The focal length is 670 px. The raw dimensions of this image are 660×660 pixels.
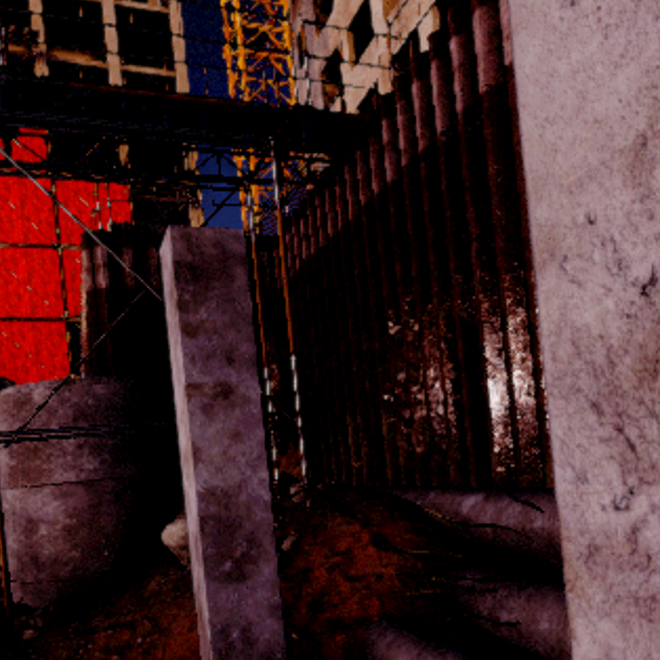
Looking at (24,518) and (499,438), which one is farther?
(24,518)

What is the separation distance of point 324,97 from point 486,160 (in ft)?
110

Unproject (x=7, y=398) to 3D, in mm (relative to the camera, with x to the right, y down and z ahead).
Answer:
(-5056, 1170, 10991)

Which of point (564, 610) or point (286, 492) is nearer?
point (564, 610)

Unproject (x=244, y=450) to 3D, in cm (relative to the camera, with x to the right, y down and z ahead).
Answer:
(-68, 100, 542)

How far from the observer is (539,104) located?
1268mm

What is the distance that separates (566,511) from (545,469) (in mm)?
6035

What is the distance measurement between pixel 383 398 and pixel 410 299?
67.0 inches

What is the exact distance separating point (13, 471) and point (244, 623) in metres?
7.11

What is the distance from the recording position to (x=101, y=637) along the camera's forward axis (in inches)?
301

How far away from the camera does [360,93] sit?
35.0 meters

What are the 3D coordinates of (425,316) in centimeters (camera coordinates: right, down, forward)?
(134, -13, 937)

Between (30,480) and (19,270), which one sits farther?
(19,270)

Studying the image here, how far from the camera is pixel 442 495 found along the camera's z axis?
25.1 ft

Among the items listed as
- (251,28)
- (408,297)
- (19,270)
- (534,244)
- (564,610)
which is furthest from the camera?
(19,270)

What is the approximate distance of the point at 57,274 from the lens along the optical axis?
39.5 meters

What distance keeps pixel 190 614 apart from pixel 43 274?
1391 inches

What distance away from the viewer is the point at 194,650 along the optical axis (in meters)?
6.78

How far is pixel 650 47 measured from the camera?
1.03 meters

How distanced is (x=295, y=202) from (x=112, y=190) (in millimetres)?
24823

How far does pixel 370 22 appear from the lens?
36985 mm

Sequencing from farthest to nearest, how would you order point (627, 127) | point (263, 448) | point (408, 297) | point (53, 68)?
1. point (53, 68)
2. point (408, 297)
3. point (263, 448)
4. point (627, 127)

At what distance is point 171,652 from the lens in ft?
22.7
